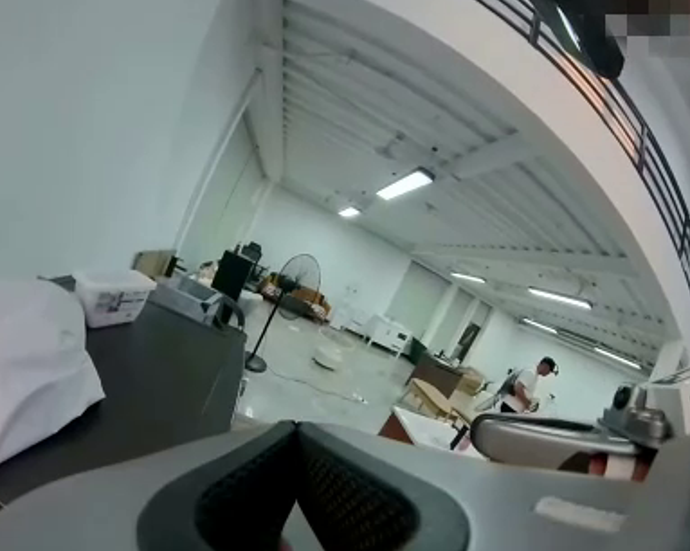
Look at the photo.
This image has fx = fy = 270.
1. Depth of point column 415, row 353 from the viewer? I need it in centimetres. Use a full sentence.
The range from the camera to point column 415, row 353 is 542.5 centimetres.
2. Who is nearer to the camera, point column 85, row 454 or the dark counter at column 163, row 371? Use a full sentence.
Checking point column 85, row 454 against the dark counter at column 163, row 371, the one with less depth is point column 85, row 454.
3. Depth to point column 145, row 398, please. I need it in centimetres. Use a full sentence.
From the lens, point column 145, row 398 is about 29.7 centimetres away.
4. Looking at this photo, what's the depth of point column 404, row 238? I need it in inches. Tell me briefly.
Point column 404, row 238 sits 218.5 inches from the camera.
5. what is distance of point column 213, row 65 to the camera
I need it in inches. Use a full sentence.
The z-distance from the camera to point column 213, row 65 is 49.7 inches.
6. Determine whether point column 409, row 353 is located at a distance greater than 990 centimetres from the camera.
nope
